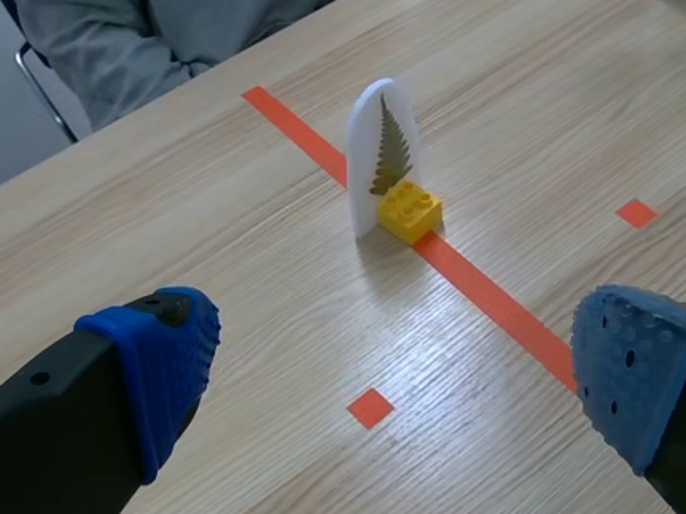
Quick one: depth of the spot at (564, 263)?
15.5 inches
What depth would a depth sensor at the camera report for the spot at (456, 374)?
14.2 inches
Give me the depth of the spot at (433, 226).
17.0 inches
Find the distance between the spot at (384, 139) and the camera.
15.2 inches
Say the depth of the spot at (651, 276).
14.8 inches
